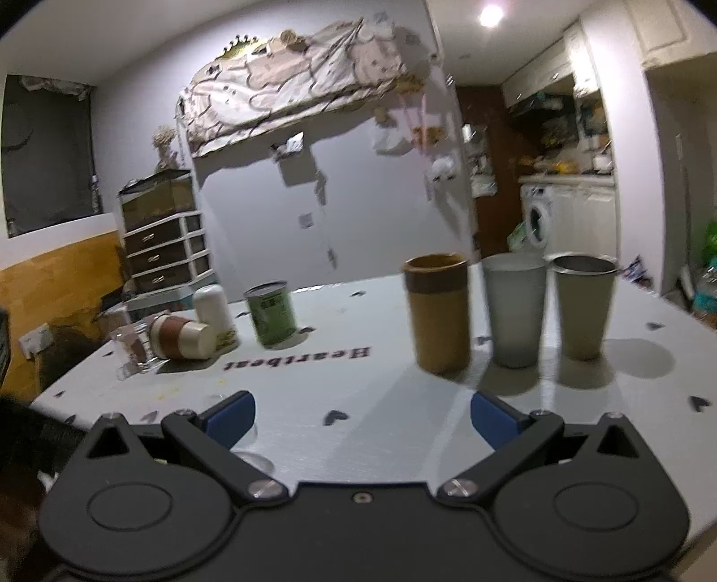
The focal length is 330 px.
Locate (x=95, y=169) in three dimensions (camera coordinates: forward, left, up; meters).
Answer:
(1.182, 1.402, 0.731)

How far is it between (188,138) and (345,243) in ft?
2.680

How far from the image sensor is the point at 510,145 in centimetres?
285.1

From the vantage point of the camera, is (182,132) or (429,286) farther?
(182,132)

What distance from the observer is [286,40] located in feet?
3.140

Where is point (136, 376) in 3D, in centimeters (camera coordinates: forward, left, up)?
(45.5, 38.5, -11.1)

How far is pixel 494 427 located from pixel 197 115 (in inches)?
58.68

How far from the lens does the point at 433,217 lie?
4.051ft

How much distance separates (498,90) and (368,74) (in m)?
2.509

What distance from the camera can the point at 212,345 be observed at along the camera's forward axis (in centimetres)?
48.8

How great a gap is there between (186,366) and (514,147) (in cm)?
345.4

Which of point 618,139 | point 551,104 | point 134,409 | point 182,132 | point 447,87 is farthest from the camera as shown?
point 551,104

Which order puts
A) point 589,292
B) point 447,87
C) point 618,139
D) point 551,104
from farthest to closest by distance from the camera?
point 551,104, point 618,139, point 447,87, point 589,292

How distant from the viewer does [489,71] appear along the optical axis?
2.241 m

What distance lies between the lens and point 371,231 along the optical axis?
1269mm

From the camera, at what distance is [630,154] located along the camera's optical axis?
117.2cm

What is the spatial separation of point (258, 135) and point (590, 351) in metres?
1.295

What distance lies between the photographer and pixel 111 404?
0.376 meters

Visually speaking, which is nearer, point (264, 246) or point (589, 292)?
point (589, 292)

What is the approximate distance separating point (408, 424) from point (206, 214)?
1.328 metres

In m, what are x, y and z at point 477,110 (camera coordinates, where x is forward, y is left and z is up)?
(2.766, -1.117, 1.999)

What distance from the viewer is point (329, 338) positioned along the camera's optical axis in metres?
0.485

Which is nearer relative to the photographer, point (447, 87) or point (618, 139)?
point (447, 87)
